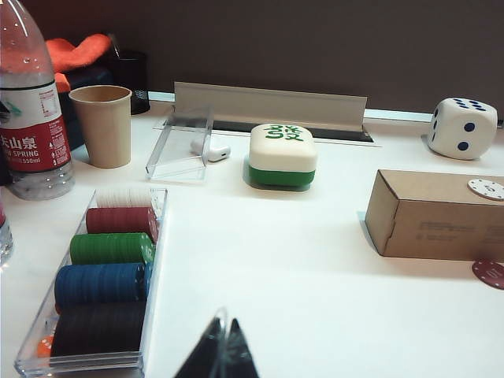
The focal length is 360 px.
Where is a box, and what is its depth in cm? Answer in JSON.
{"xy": [441, 217], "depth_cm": 34.0}
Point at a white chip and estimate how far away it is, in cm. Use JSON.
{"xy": [485, 189], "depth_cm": 35.4}
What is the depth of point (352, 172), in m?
0.522
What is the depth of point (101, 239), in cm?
29.2
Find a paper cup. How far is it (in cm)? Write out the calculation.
Location: (103, 124)
Opposite edges: (100, 85), (100, 168)
Size in pixels = 168 − 85 = 83 px
True size ≈ 10.9 cm
Depth = focal length × true size ÷ size in pixels = 360 × 10.9 ÷ 83 = 47.3 cm
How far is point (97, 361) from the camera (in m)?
0.220
